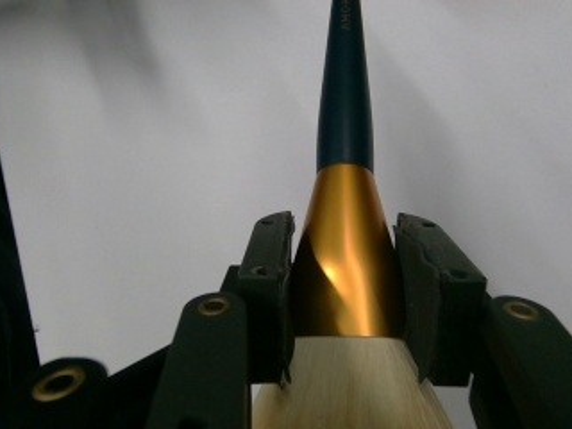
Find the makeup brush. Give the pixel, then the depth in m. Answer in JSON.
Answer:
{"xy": [344, 260], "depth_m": 0.081}

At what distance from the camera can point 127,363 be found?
187 mm

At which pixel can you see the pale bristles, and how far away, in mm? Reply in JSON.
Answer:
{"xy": [347, 383], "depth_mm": 68}

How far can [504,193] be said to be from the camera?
0.182m

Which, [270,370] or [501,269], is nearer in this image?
[270,370]

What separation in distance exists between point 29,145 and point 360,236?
0.250 meters

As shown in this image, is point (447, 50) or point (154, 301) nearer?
point (154, 301)

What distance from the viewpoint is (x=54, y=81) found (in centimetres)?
27.0

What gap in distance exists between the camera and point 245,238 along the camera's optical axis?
19.9 centimetres

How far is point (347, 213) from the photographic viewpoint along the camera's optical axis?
0.278 ft

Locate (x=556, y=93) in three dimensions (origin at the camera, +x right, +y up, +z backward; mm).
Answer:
(143, 64, -197)

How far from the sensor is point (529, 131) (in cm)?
19.2

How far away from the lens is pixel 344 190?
88 millimetres

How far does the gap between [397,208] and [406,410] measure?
0.135 meters

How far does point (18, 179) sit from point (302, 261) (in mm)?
230

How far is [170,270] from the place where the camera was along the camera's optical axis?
0.658 ft

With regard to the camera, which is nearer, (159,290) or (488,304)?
(488,304)

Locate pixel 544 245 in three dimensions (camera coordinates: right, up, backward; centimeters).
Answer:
(11.7, -1.4, -17.0)

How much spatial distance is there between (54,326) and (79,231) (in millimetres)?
51
